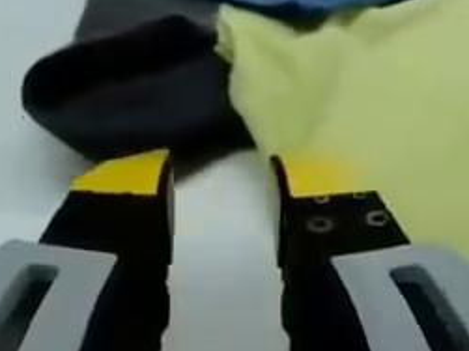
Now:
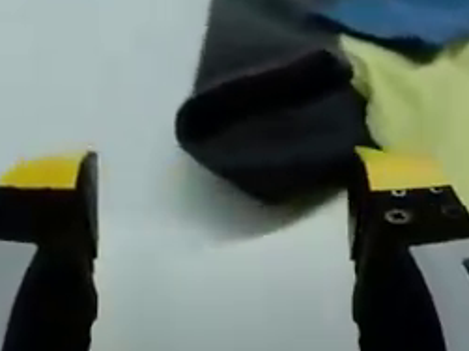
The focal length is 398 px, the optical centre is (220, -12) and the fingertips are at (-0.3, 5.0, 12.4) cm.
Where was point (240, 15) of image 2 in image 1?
out of view
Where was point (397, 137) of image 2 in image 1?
[261, 105]
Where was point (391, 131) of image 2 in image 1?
[254, 99]
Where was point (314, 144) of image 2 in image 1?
[175, 112]
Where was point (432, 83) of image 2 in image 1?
[315, 50]
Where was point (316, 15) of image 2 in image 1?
out of view
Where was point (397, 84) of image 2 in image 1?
[272, 52]
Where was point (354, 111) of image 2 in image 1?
[216, 78]
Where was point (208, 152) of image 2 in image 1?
[59, 119]
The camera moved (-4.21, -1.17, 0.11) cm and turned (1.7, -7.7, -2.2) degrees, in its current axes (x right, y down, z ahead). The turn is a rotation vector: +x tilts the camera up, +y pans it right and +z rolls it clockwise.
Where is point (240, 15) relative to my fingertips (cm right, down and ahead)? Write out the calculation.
In image 1: out of view, so can't triangulate
Depth ≈ 25.7 cm
Right of the camera = (x - centre x) × depth / focal length = (240 - 220) × 25.7 / 398 = 1.3 cm
Down from the camera = (y - centre y) × depth / focal length = (15 - (-12)) × 25.7 / 398 = 1.7 cm
Offset = (right, down, depth) - fingertips = (1.3, 1.7, 25.7) - (-0.3, 5.0, 12.4) = (1.6, -3.3, 13.3) cm
Would closing now pinch that exact spot? no
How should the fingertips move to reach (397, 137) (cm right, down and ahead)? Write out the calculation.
In image 1: (261, 105)
Lens distortion: too large to triangulate
Depth ≈ 17.2 cm
Right of the camera ≈ 8.7 cm
Down from the camera ≈ 7.3 cm
Offset = (right, down, depth) - fingertips = (8.7, 7.3, 17.2) - (-0.3, 5.0, 12.4) = (9.0, 2.3, 4.8) cm
Would closing now pinch that exact spot? no
